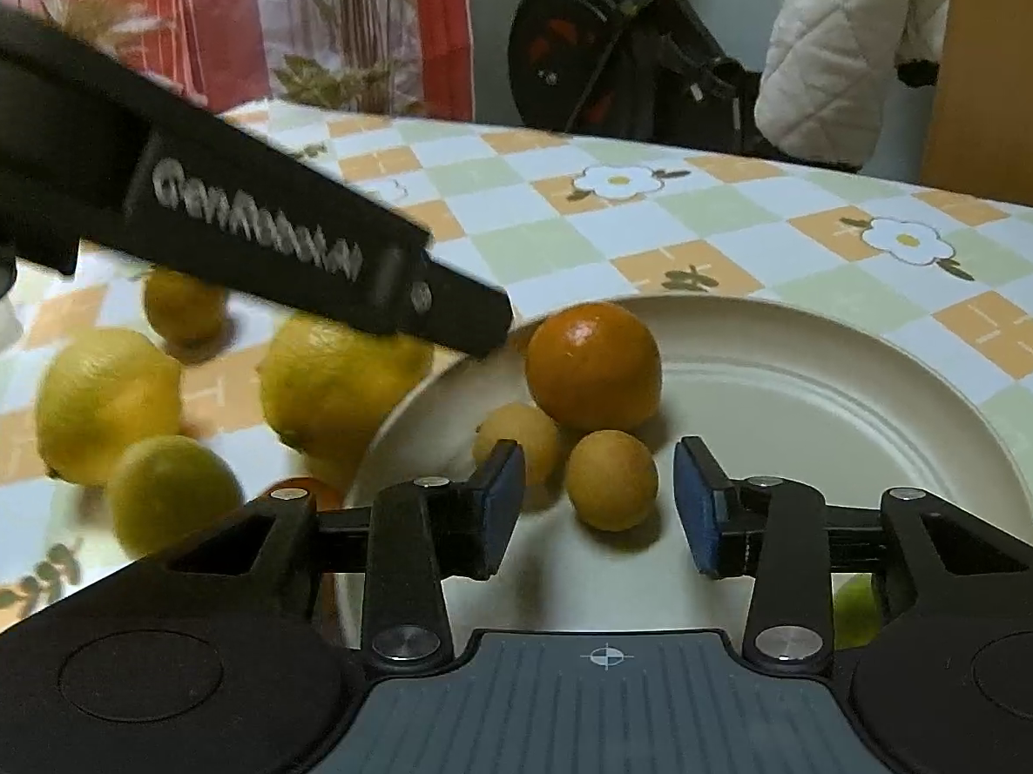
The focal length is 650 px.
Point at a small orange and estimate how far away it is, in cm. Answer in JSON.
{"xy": [592, 358], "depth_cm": 19.9}
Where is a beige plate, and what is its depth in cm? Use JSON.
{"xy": [791, 393], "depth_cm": 22.9}
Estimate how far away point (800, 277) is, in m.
0.313
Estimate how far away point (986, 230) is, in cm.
35.9
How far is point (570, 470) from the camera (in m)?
0.182
